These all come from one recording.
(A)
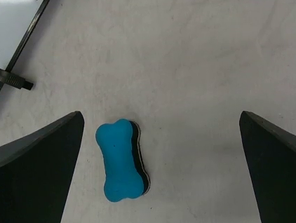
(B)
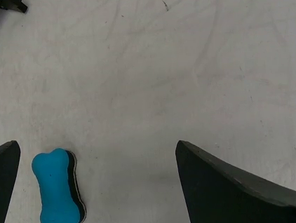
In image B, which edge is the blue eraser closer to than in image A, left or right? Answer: left
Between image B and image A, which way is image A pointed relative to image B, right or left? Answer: left
